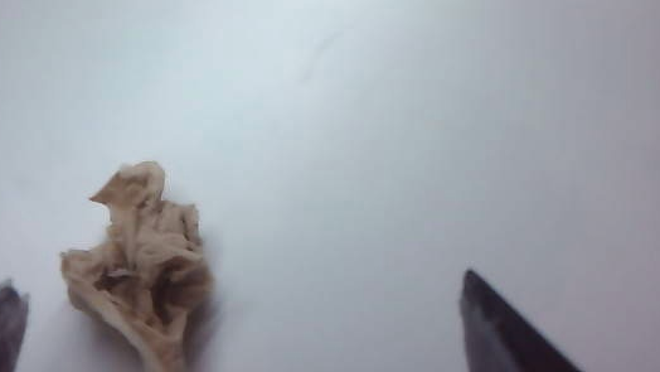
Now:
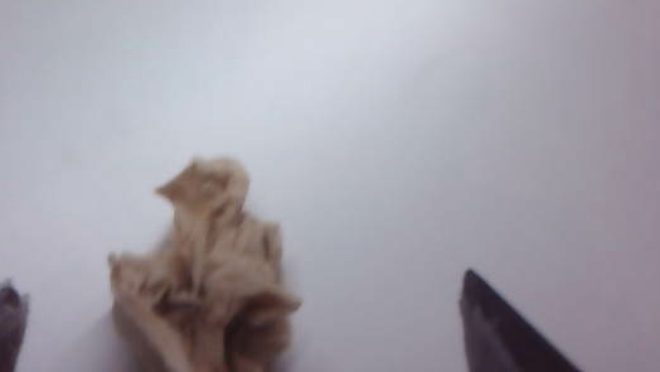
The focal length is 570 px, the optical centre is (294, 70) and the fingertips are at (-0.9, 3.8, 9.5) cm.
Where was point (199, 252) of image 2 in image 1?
[130, 238]
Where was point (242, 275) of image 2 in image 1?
[159, 248]
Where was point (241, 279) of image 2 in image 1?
[158, 251]
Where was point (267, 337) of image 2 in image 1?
[188, 288]
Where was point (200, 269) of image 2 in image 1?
[131, 249]
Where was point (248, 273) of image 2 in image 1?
[164, 245]
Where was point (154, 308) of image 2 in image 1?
[95, 284]
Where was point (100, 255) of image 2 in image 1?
[52, 252]
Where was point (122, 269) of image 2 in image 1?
[70, 261]
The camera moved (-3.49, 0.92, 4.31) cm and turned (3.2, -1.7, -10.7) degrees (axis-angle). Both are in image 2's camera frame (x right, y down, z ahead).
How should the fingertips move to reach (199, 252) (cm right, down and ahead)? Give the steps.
Match in image 1: (130, 238)
Lens distortion: small
With the camera's turn undone = (130, 238) rotated by (-3.2, 1.7, 10.7) degrees = (114, 239)
Shift in x = 114 - 199 = -85 px
Pixels from centre = 114 - 294 = -180 px
Depth = (focal length * move right - pixels from centre * move ahead) / shift = (570 * (-3.49) - (-180) * 4.31) / (-85) = (-1989.3 - (-775.8)) / (-85) = -1213.5 / (-85) = 14.3 cm
Right of the camera = (x - centre x) * depth / focal length = (199 - 294) * 14.3 / 570 = -2.4 cm
Down from the camera = (y - centre y) * depth / focal length = (252 - 70) * 14.3 / 570 = 4.6 cm
Offset = (right, down, depth) - fingertips = (-2.4, 4.6, 14.3) - (-0.9, 3.8, 9.5) = (-1.5, 0.8, 4.8) cm
Would closing now pinch that exact spot? no
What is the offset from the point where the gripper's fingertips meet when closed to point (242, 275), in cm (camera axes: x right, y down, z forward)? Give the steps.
Match in image 1: (159, 248)
Lens distortion: small
With the camera's turn undone = (159, 248) rotated by (-3.2, 1.7, 10.7) degrees = (140, 255)
Shift in x = 140 - 242 = -102 px
Pixels from centre = 140 - 294 = -154 px
Depth = (focal length * move right - pixels from centre * move ahead) / shift = (570 * (-3.49) - (-154) * 4.31) / (-102) = (-1989.3 - (-663.74)) / (-102) = -1325.56 / (-102) = 13.0 cm
Right of the camera = (x - centre x) * depth / focal length = (242 - 294) * 13.0 / 570 = -1.2 cm
Down from the camera = (y - centre y) * depth / focal length = (275 - 70) * 13.0 / 570 = 4.7 cm
Offset = (right, down, depth) - fingertips = (-1.2, 4.7, 13.0) - (-0.9, 3.8, 9.5) = (-0.3, 0.9, 3.5) cm
Would closing now pinch that exact spot? no
